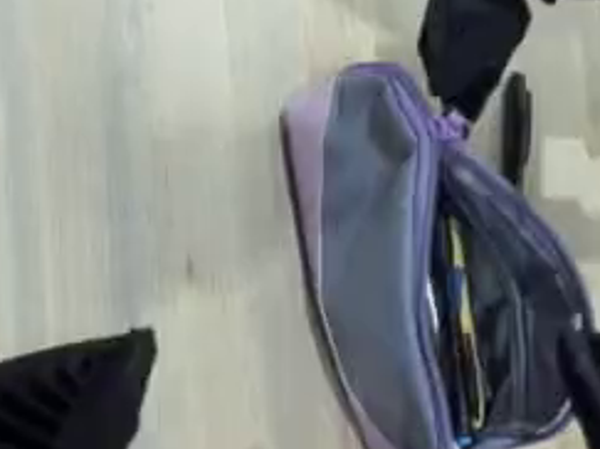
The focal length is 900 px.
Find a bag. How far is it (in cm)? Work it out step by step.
Location: (495, 297)
Edges: (341, 75), (510, 448)
Size in pixels = sqrt((510 - 341)**2 + (448 - 75)**2) = 409 px
Physical size ~ 21.2 cm
Depth = focal length * physical size / size in pixels = 900 * 21.2 / 409 = 46.7 cm
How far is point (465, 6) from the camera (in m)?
0.432
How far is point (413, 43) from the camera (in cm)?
53.5
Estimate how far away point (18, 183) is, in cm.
44.0
